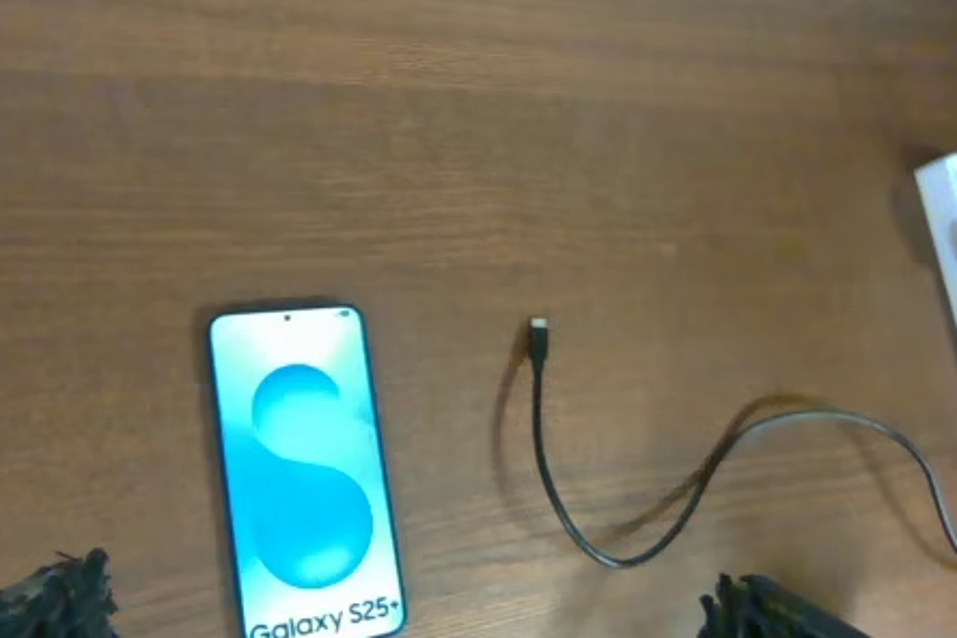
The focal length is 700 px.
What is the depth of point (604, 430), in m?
0.398
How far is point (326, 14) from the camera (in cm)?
39.1
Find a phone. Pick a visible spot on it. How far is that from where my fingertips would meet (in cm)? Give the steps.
Where the fingertips would meet: at (416, 607), depth ≈ 9.5 cm
Phone: at (315, 542), depth ≈ 32.0 cm
Forward = object depth - fingertip depth = 32.0 - 9.5 = 22.5 cm
Right of the fingertips ≈ -4.8 cm
Down from the fingertips ≈ 5.0 cm
Distance = √(forward² + right² + down²) = √(22.5² + (-4.8)² + 5.0²) = 23.5 cm
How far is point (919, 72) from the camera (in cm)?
58.4
